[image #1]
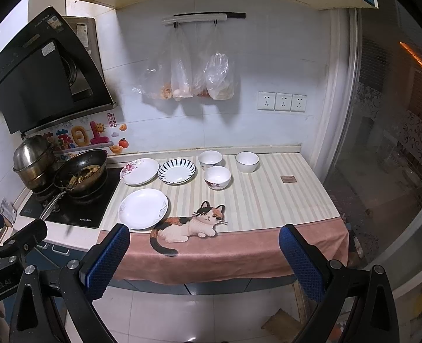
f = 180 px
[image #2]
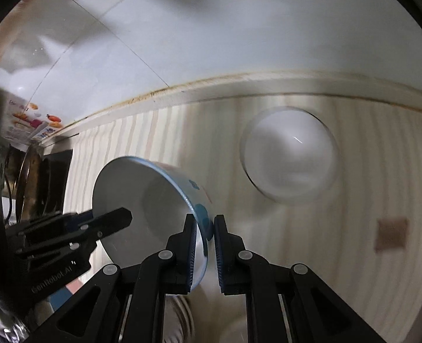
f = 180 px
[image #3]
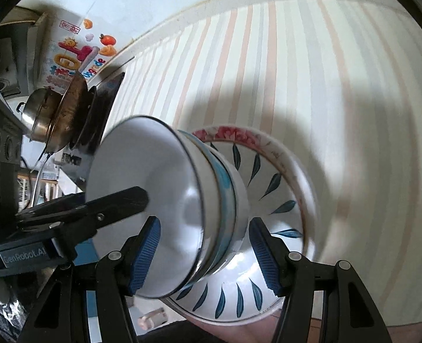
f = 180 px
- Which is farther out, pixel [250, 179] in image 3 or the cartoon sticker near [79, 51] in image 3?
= cartoon sticker near [79, 51] in image 3
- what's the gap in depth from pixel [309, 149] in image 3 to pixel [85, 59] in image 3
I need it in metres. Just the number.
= 0.314
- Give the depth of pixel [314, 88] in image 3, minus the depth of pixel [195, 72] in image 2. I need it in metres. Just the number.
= -0.084
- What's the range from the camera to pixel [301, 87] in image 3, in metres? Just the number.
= 0.165
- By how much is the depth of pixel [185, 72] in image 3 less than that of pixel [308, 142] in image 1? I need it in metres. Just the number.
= 0.623
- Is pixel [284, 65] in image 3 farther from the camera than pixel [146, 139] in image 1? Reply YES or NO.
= NO.
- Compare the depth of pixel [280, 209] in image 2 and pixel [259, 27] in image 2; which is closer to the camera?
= pixel [259, 27] in image 2
